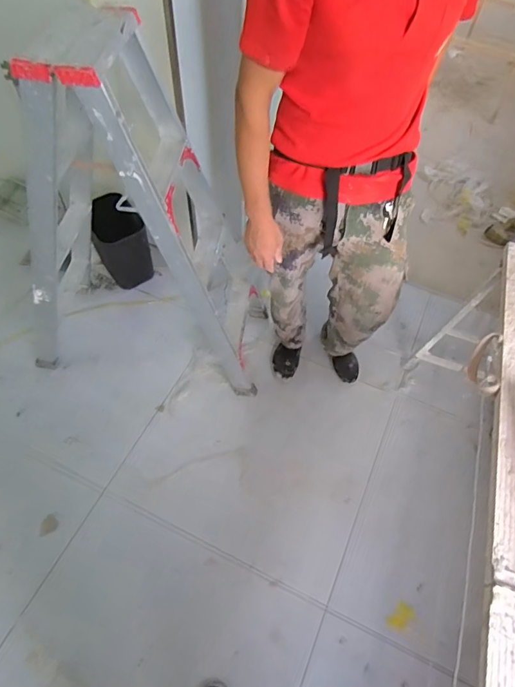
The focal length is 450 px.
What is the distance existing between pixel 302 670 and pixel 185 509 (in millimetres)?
557

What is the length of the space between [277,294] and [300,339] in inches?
18.06

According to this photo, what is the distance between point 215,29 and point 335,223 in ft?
2.71

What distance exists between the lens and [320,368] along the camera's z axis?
1743mm

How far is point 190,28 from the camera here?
1348mm

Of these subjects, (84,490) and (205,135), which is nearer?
(84,490)

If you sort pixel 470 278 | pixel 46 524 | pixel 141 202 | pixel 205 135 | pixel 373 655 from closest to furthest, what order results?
pixel 141 202, pixel 373 655, pixel 46 524, pixel 205 135, pixel 470 278

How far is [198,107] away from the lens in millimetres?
1555

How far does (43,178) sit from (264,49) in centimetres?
61.2

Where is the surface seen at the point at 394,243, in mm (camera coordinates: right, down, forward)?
(351, -254, 1144)

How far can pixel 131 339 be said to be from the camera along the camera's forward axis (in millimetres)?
1803

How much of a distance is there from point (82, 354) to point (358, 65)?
54.78 inches

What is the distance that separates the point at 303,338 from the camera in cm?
177.0

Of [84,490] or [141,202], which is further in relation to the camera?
[84,490]

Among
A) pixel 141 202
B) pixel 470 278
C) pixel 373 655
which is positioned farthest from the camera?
pixel 470 278

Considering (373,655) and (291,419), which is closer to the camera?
(373,655)

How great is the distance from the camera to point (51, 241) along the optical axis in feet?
4.04

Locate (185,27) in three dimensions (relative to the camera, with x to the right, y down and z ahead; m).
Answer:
(-0.210, -0.921, 1.328)

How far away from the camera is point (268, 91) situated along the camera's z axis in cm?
88.7

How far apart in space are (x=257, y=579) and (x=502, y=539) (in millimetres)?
817

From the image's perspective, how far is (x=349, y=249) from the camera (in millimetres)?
1148

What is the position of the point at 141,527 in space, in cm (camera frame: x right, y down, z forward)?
(-36.2, 57.9, 142.9)

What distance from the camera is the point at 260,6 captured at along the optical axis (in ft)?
2.51
